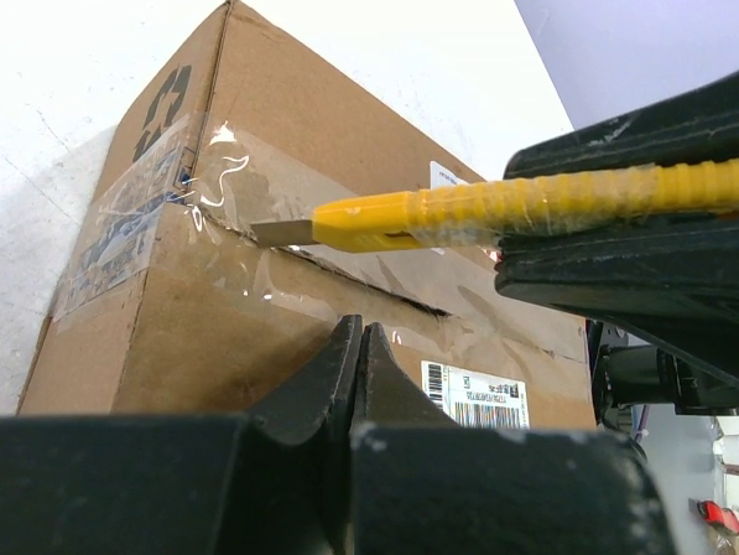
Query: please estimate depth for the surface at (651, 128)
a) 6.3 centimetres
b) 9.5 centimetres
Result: b) 9.5 centimetres
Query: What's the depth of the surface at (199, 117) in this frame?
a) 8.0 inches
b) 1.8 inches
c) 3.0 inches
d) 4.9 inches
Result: d) 4.9 inches
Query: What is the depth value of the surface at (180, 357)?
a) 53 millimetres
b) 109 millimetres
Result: b) 109 millimetres
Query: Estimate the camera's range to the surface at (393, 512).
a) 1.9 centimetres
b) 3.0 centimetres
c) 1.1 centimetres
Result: b) 3.0 centimetres
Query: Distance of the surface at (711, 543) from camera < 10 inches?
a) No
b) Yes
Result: a) No
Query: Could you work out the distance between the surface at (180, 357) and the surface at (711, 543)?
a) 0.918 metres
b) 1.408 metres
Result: a) 0.918 metres
